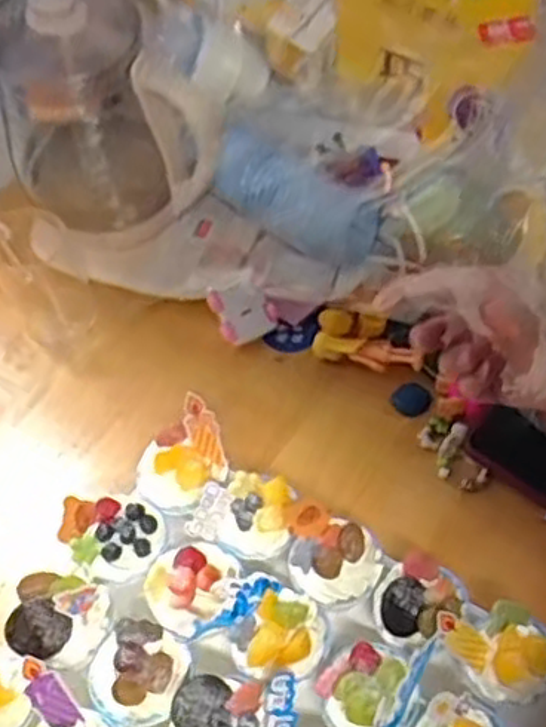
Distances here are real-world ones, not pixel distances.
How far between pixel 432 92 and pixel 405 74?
29mm

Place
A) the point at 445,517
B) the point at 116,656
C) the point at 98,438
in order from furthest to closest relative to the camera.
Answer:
the point at 98,438
the point at 445,517
the point at 116,656

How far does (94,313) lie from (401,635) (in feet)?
1.41

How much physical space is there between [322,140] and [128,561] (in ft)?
1.46

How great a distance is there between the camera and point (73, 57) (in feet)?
2.69

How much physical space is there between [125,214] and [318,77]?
8.47 inches

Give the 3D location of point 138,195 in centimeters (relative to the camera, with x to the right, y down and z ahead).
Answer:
(-11.5, -14.7, 83.4)

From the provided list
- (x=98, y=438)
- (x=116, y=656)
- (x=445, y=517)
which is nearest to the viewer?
(x=116, y=656)

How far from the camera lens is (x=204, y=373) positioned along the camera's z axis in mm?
808

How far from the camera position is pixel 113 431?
0.79 metres

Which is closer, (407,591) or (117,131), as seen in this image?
(407,591)

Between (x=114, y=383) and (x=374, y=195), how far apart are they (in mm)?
290

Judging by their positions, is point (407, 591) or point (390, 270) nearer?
point (407, 591)

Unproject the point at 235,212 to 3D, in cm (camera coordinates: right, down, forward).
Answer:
(-3.1, -13.6, 84.7)

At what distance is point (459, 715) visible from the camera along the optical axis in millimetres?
533

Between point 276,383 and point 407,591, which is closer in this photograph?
point 407,591

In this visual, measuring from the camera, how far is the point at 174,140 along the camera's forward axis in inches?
31.62

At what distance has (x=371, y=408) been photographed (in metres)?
0.77

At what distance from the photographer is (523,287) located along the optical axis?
30.69 inches

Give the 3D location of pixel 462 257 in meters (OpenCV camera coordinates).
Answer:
(0.171, -0.094, 0.787)

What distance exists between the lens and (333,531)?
0.62 meters

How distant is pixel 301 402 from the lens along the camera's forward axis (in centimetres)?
77.7

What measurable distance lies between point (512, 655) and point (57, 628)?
11.82 inches
